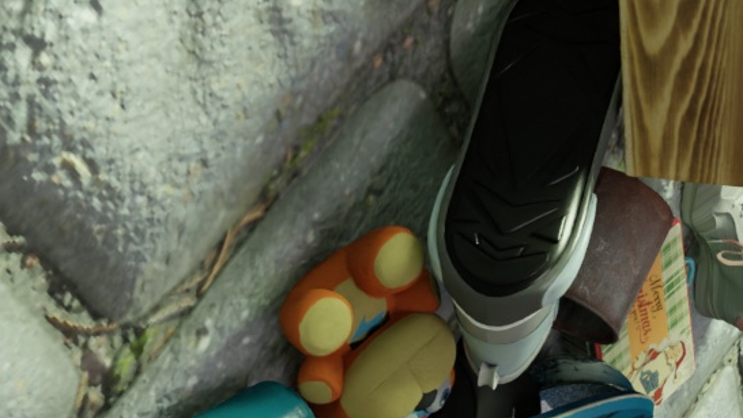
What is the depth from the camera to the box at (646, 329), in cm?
106.3
